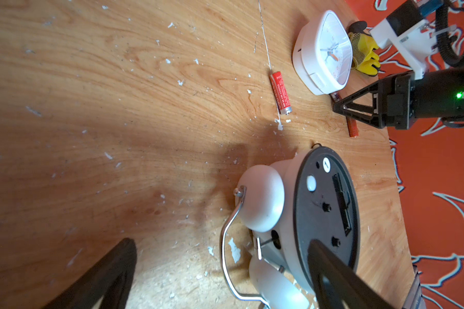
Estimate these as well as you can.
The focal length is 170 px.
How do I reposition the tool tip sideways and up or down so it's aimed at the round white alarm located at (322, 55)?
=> 13.3 cm right and 8.9 cm up.
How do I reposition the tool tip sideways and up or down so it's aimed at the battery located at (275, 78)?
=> 5.9 cm right and 6.6 cm up.
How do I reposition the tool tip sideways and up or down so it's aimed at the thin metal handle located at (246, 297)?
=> 1.5 cm right and 5.8 cm down.
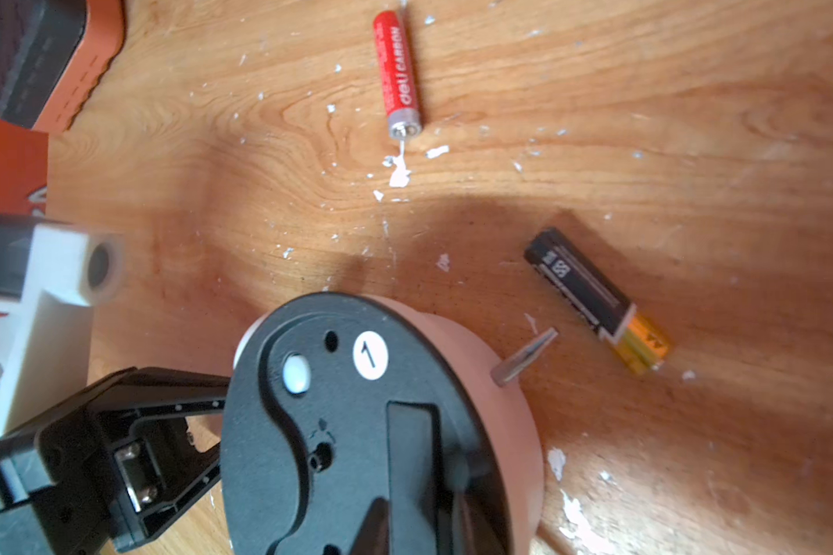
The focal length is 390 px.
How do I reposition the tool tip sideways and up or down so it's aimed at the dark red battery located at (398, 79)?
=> 1.2 cm left and 9.0 cm up.
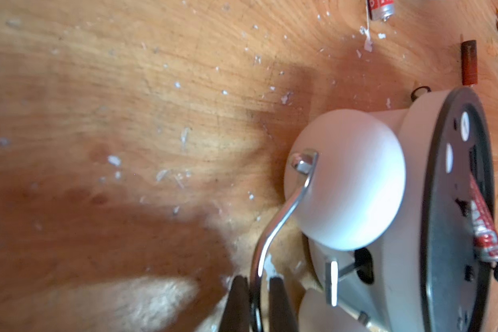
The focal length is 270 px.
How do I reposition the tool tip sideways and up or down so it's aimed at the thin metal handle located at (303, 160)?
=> 1.2 cm right and 4.0 cm up.
